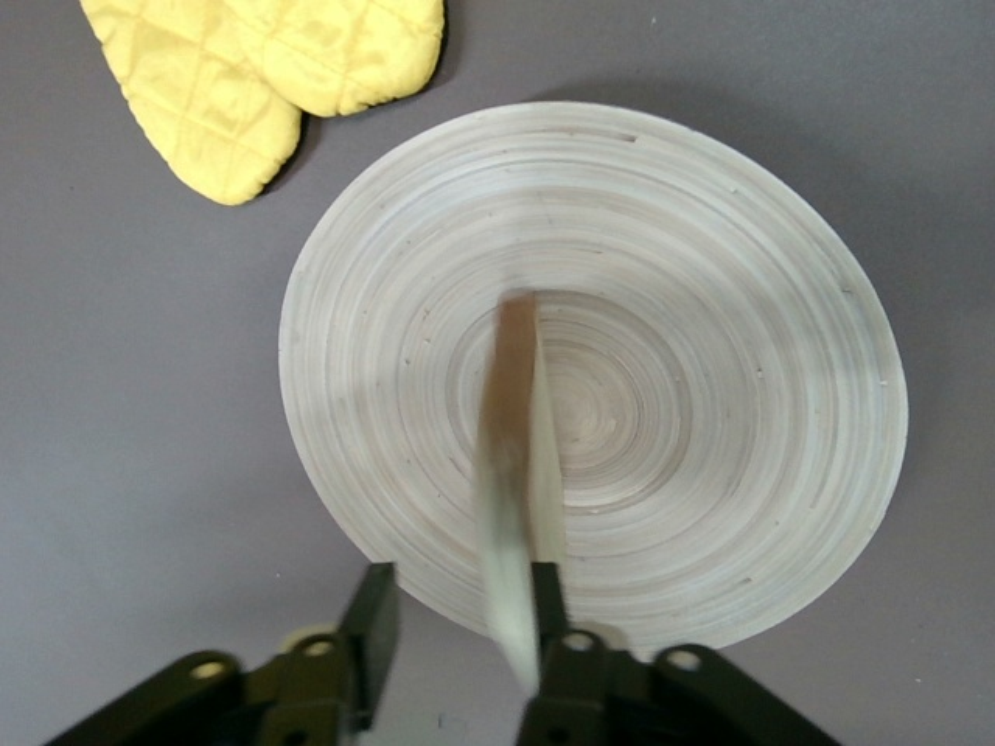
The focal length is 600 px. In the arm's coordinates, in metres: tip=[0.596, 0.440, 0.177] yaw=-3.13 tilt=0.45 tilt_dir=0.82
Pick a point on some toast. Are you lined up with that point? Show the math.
Toast: pixel (512, 467)
Where the gripper would land: (490, 536)
Error right in the picture ≈ 0.004 m
Error up in the picture ≈ 0.020 m
Picture right, in the arm's axes = (cos(yaw), sin(yaw)) = (cos(-3.13), sin(-3.13)) = (-1.000, -0.012)
Picture up, in the arm's axes = (-sin(yaw), cos(yaw)) = (0.012, -1.000)
Move = error right * picture right + error up * picture up = 0.004 * (-1.000, -0.012) + 0.020 * (0.012, -1.000) = (-0.004, -0.020) m
Goal = tip + move = (0.596, 0.440) + (-0.004, -0.020) = (0.592, 0.420) m
Distance to move = sqrt((-0.004)^2 + (-0.020)^2) = 0.02040 m
Lined up (within 0.02 m)? 0.02040 >= 0.02, so no
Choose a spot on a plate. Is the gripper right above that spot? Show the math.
Plate: pixel (701, 387)
Where the gripper would land: (490, 536)
Error right in the picture ≈ 0.061 m
Error up in the picture ≈ -0.005 m (as if seen from straight overhead; perspective puts the point's pixel above the landing spot)
Picture right, in the arm's axes = (cos(yaw), sin(yaw)) = (cos(-3.13), sin(-3.13)) = (-1.000, -0.012)
Picture up, in the arm's axes = (-sin(yaw), cos(yaw)) = (0.012, -1.000)
Move = error right * picture right + error up * picture up = 0.061 * (-1.000, -0.012) + (-0.005) * (0.012, -1.000) = (-0.061, 0.004) m
Goal = tip + move = (0.596, 0.440) + (-0.061, 0.004) = (0.535, 0.444) m
Distance to move = sqrt((-0.061)^2 + 0.004^2) = 0.061 m
Lined up (within 0.02 m)? 0.061 >= 0.02, so no
